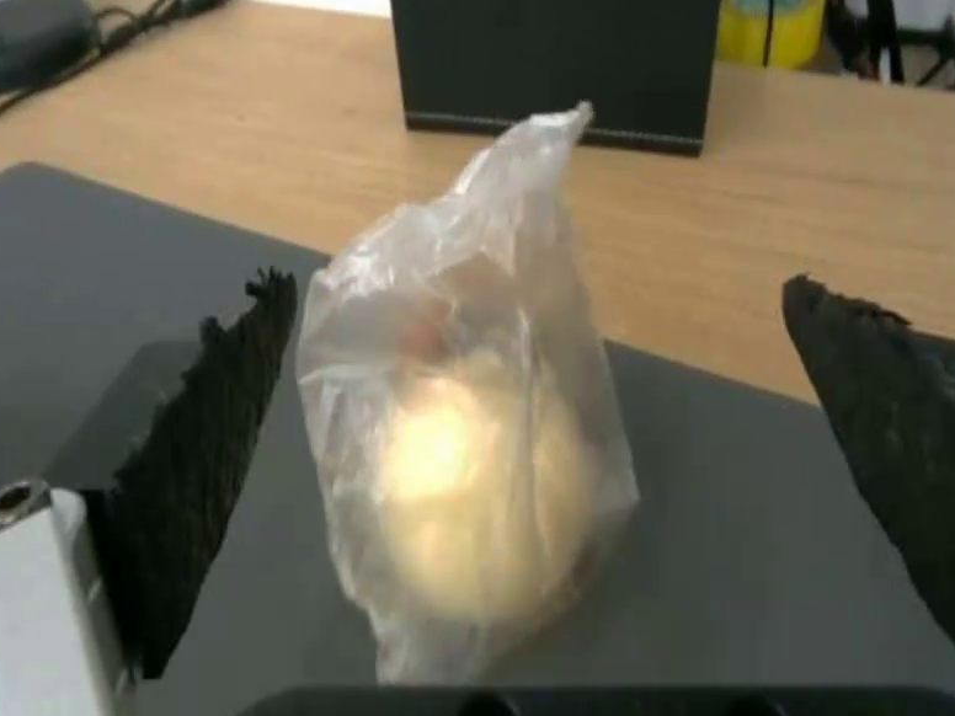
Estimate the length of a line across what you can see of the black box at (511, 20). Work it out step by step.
Physical size ≈ 19.7 cm
Edge pixels: (393, 20), (716, 20)
Size in pixels = 716 - 393 = 323 px
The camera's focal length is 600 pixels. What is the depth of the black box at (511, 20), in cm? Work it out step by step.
Distance = focal length · physical size / size in pixels = 600 · 19.7 / 323 = 36.6 cm
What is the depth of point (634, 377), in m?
0.281
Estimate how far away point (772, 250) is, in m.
0.333
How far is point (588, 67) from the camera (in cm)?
36.5
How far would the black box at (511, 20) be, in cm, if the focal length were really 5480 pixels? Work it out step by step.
Distance = focal length · physical size / size in pixels = 5480 · 19.7 / 323 = 334.2 cm
